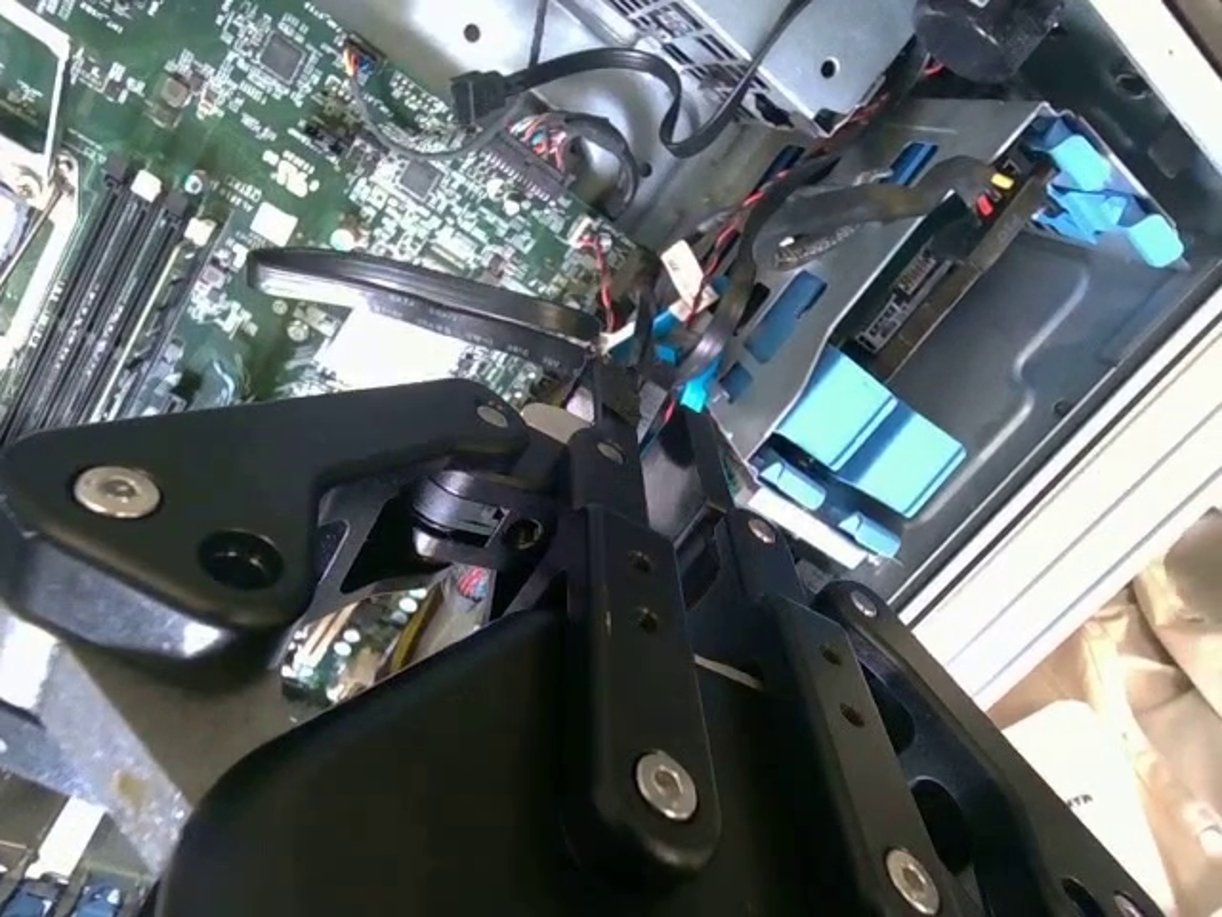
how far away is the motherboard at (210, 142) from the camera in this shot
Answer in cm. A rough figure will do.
About 27 centimetres
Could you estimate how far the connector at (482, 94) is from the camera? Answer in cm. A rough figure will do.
About 25 centimetres
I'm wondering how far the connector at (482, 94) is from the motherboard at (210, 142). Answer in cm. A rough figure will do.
About 10 centimetres
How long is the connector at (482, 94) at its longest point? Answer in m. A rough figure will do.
About 0.02 metres
